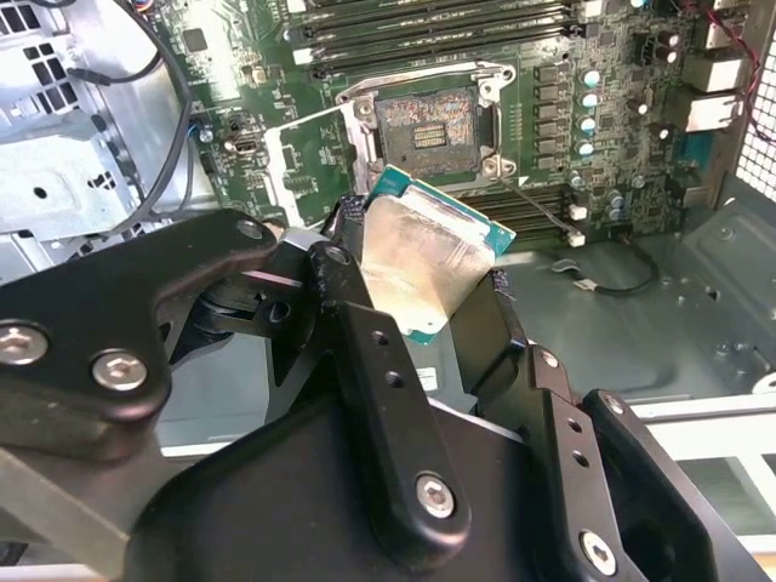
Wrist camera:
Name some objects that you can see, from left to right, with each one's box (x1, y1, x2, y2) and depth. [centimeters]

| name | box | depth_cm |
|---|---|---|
| black cable | [67, 51, 162, 86] | 27.7 |
| green motherboard | [148, 0, 694, 246] | 28.1 |
| black cable | [149, 138, 196, 219] | 33.9 |
| black RAM slot | [307, 2, 567, 50] | 25.3 |
| black RAM slot | [309, 21, 576, 79] | 26.4 |
| black RAM slot | [312, 21, 559, 64] | 25.6 |
| metal CPU socket | [375, 87, 481, 177] | 28.5 |
| black RAM slot | [461, 190, 563, 209] | 31.1 |
| black RAM slot | [470, 198, 563, 213] | 31.0 |
| black RAM slot | [477, 204, 563, 222] | 31.9 |
| black RAM slot | [485, 212, 552, 226] | 31.9 |
| black RAM slot | [491, 216, 560, 235] | 32.3 |
| black RAM slot | [508, 227, 563, 244] | 32.5 |
| black cable | [553, 239, 660, 297] | 31.3 |
| red cable | [702, 7, 775, 143] | 24.2 |

